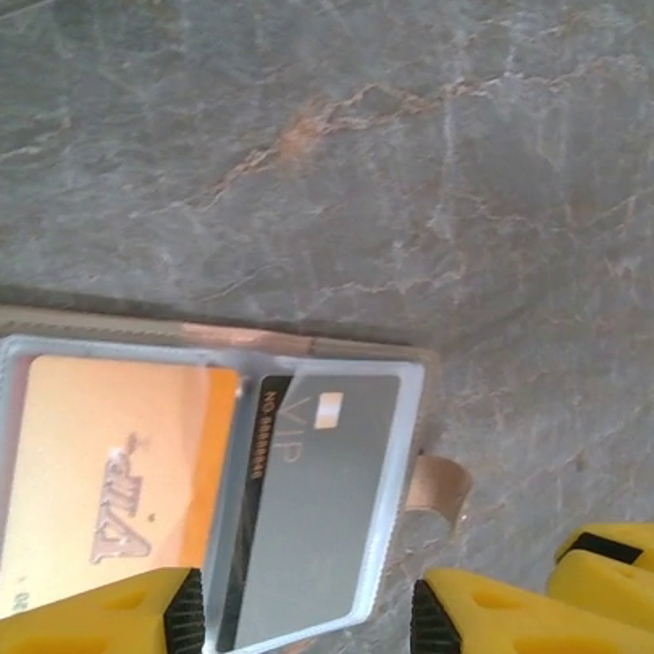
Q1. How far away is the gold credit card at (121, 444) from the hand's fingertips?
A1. 75 mm

